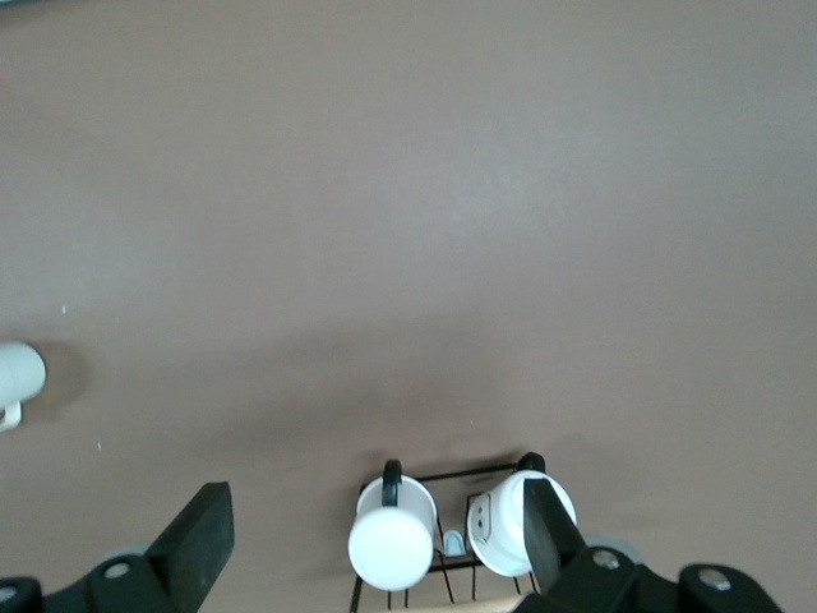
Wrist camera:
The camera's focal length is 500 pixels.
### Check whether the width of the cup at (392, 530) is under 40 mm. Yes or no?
no

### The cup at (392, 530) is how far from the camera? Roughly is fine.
494 mm

